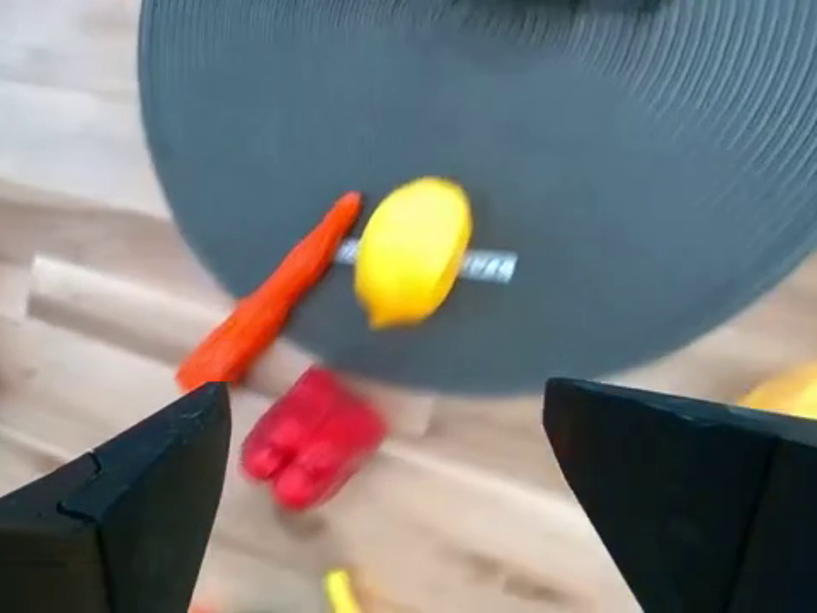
<question>Should the gripper go up or down in the onboard camera view so it's aimed squarely at the red pepper @ column 315, row 436?</question>
<answer>Down</answer>
<question>Does the hand's line of travel pass the lemon @ column 417, row 232 at a distance of 1 cm or less?</question>
<answer>No</answer>
<question>The red pepper @ column 315, row 436, relative to the gripper: left side or right side?</question>
<answer>Left</answer>
<question>Still short of the lemon @ column 417, row 232 after the jaws advance 10 cm straight ahead?</question>
<answer>Yes</answer>
<question>Would the red pepper @ column 315, row 436 remain out ahead of the end effector after it moves 5 cm forward?</question>
<answer>Yes</answer>
